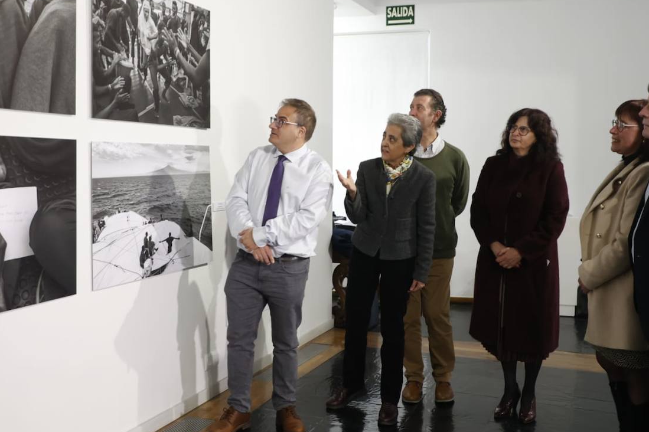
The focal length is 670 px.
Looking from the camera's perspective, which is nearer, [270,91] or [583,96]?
[270,91]

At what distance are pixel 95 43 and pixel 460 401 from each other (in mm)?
2690

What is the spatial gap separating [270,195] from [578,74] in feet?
14.3

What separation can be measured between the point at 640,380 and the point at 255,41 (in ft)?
9.27

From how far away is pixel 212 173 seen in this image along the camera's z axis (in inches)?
147

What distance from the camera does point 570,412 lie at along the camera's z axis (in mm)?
3683

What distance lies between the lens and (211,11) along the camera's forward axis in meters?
3.65

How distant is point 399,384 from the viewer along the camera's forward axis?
11.4 ft

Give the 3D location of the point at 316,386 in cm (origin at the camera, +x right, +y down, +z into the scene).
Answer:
(-5, 102, 406)

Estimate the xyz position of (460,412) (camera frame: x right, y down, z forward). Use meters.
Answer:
(0.73, 1.05, 3.65)

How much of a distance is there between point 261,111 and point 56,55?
1796 millimetres

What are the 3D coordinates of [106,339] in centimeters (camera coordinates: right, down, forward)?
(-97, 54, 297)

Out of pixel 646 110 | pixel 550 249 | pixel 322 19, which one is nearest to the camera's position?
pixel 646 110

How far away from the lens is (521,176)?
3.39 metres

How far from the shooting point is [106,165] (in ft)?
9.53

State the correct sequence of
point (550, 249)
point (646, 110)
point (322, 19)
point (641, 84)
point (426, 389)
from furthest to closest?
point (641, 84), point (322, 19), point (426, 389), point (550, 249), point (646, 110)

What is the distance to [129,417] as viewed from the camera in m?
3.14

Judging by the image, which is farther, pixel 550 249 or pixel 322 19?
pixel 322 19

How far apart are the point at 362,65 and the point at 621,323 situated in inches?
194

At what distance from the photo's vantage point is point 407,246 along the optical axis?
11.1 ft

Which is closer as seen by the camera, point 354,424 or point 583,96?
point 354,424

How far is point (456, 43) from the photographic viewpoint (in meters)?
6.75

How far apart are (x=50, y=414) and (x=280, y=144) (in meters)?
1.56
